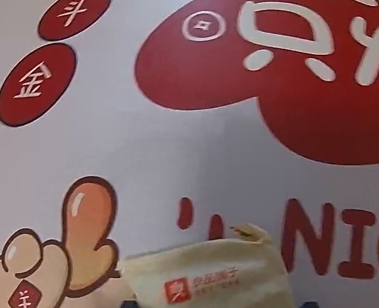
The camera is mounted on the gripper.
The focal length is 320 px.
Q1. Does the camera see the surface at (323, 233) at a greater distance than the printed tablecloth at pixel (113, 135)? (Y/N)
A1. N

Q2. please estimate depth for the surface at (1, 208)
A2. about 137mm

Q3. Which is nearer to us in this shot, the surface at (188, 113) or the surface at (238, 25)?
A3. the surface at (188, 113)

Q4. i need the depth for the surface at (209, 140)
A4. about 142mm

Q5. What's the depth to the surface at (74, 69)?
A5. about 172mm

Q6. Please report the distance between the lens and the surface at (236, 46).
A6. about 168mm

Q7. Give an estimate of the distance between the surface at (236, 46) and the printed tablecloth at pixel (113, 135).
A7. about 81mm

